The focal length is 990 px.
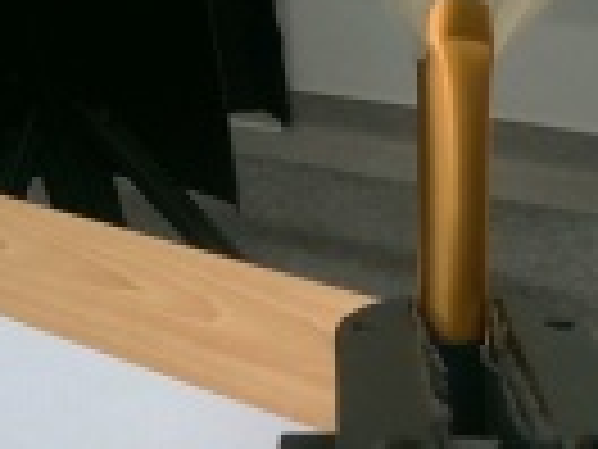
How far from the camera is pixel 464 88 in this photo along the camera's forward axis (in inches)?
3.89

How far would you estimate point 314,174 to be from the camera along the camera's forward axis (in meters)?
1.856

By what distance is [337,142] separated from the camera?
194.3cm

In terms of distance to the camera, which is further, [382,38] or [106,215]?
[382,38]

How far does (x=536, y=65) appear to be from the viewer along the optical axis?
1720 millimetres

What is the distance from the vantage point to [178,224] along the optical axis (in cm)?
147.2

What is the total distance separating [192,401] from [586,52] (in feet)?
4.734

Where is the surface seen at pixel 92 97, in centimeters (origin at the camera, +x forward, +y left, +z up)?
(147.3, 29.4, 17.9)

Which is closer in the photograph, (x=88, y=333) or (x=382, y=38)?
(x=88, y=333)

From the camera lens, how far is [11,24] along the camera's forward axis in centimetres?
136.9

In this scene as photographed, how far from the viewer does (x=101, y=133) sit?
1.460 m

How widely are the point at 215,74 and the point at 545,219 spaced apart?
62.6cm

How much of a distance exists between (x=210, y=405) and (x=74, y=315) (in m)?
0.121

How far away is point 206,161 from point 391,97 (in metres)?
0.581

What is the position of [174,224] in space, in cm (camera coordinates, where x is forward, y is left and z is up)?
(147.4, 18.0, -0.3)

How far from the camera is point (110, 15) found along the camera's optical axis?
1.381 metres

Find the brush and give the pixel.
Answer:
(455, 179)
